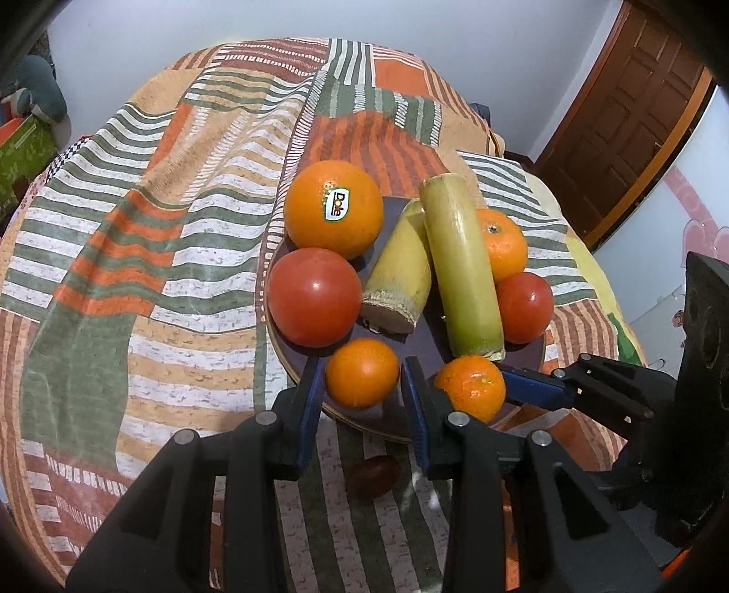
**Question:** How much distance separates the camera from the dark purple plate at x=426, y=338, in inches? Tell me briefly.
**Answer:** 6.8 inches from the camera.

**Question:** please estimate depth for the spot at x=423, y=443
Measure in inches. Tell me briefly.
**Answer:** The camera is 2.8 inches from the spot at x=423, y=443.

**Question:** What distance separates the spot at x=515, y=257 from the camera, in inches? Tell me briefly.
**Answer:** Estimated at 6.8 inches.

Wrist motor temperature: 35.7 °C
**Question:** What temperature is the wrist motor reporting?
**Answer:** The wrist motor is reporting 35.7 °C.

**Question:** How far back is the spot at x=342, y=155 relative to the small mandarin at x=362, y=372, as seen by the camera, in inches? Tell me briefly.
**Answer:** Around 5.8 inches, I think.

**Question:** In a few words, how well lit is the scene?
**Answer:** Bright enough to see clearly

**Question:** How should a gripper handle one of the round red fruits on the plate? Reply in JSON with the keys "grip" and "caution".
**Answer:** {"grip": "close slowly around the sides with light force", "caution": "squeezing too hard could bruise or split the skin"}

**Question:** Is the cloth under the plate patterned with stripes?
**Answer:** Yes, the cloth has a patchwork of striped sections.

